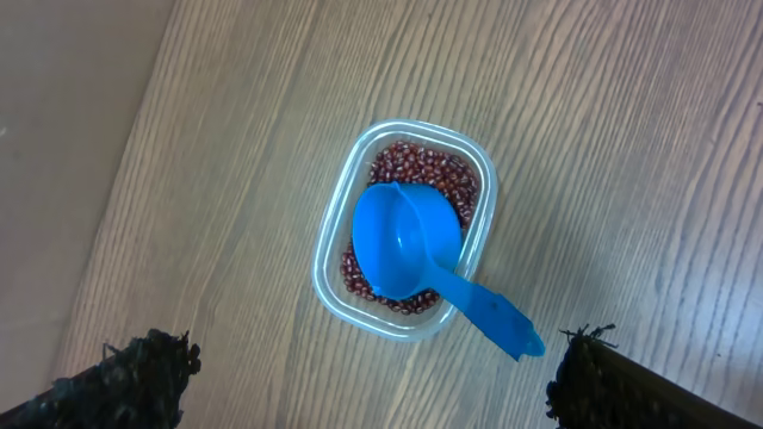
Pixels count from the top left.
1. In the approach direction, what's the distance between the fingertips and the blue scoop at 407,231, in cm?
Roughly 20.4 centimeters ahead of the tips.
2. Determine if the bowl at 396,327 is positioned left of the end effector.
No.
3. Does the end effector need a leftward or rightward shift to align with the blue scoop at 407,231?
Right, I think.
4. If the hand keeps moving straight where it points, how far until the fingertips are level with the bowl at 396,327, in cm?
About 15.8 centimeters along the axis.
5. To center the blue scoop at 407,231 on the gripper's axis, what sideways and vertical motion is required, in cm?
It's 2.2 centimeters to the right and 7.2 centimeters down in the gripper's frame.
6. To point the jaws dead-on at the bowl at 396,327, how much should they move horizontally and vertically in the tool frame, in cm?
Aligning the claw with the bowl at 396,327 in gripper coordinates takes 1.3 centimeters to the right and 12.9 centimeters down.
